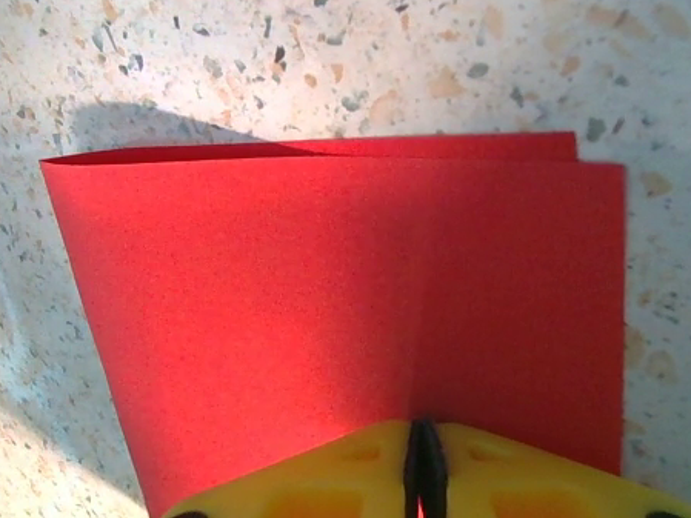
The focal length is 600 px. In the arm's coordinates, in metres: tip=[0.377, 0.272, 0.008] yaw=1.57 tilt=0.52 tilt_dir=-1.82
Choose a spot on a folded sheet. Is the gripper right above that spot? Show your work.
Folded sheet: at (337, 297)
Going straight down, the gripper lands at: (426, 448)
Error right in the image ≈ -0.013 m
Error up in the image ≈ 0.025 m
Image right, in the arm's axes = (cos(yaw), sin(yaw)) = (cos(1.57), sin(1.57)) = (0.001, 1.000)
Image up, in the arm's axes = (-sin(yaw), cos(yaw)) = (-1.000, 0.001)
Move = error right · image right + error up · image up = -0.013 · (0.001, 1.000) + 0.025 · (-1.000, 0.001) = (-0.025, -0.013) m
Target = tip + move = (0.377, 0.272) + (-0.025, -0.013) = (0.352, 0.259) m
Distance to move = √((-0.025)² + (-0.013)²) = 0.028 m
Lined up (within 0.02 m)? 0.028 ≥ 0.02, so no
